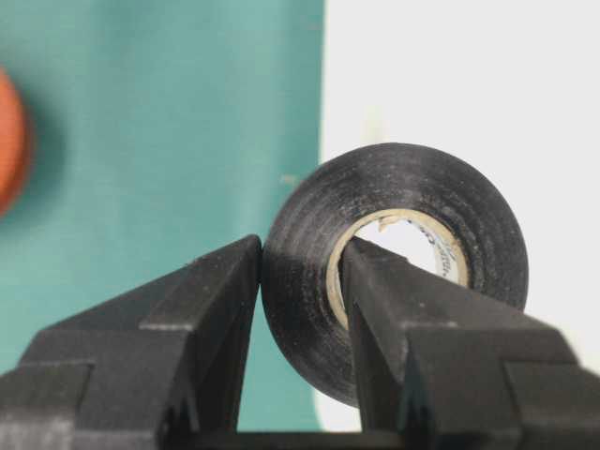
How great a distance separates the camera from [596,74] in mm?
254

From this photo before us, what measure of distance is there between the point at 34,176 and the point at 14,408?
0.164 m

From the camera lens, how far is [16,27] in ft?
0.751

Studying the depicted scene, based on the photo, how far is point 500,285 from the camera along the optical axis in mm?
155

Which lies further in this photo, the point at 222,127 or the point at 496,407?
the point at 222,127

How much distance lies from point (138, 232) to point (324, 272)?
0.334ft

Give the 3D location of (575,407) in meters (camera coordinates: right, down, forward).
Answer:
(0.035, 0.022, 0.076)

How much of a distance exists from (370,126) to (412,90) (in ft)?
0.075

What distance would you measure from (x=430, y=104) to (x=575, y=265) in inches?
3.43

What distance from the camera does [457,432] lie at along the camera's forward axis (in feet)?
0.254

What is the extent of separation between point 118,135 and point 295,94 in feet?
0.229

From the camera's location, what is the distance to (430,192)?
0.155 meters

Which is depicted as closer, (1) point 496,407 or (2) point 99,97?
(1) point 496,407

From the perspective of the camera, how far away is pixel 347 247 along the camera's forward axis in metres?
0.146

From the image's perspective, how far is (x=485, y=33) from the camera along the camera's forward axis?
25.1 cm

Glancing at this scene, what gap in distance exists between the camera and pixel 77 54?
0.231 metres

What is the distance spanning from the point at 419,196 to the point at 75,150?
137mm

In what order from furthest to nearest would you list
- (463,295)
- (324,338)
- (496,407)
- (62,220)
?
(62,220) → (324,338) → (463,295) → (496,407)

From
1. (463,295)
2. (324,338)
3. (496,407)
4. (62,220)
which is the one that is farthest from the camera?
(62,220)

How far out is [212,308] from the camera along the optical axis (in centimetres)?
10.8

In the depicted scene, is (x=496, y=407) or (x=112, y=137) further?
(x=112, y=137)

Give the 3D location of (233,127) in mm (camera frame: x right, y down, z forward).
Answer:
(-24, -41, 236)

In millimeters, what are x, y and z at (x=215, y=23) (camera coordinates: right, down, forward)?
(-32, -82, 238)
